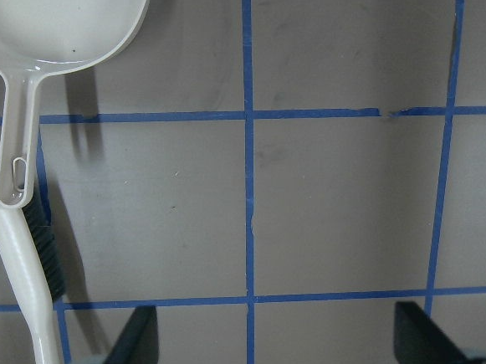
Operator: Give the depth of the dustpan handle near [16, 170] relative to the camera. In centimeters, please. Just the number.
Robot: 37.4
Operator: What left/right and up/down correction puts the white dustpan near [48, 23] dead ahead of the jaws in centimeters? Just the number. Count left and down as positive.
Robot: [22.6, -19.4]
Operator: wrist cam: the dustpan handle near [16, 170] above or below the jaws' center line, how far
In centimeters, please. Just the number. Positive means down.
Robot: -4.0
Operator: Tell me how much farther the gripper must advance to line up with the white dustpan near [48, 23]. In centimeters, please. Just the number.
Robot: 27.4
Operator: How far across, left or right, is the dustpan handle near [16, 170] from the jaws in centimeters? Just the number. Use signs: + is left.
Robot: 23.6
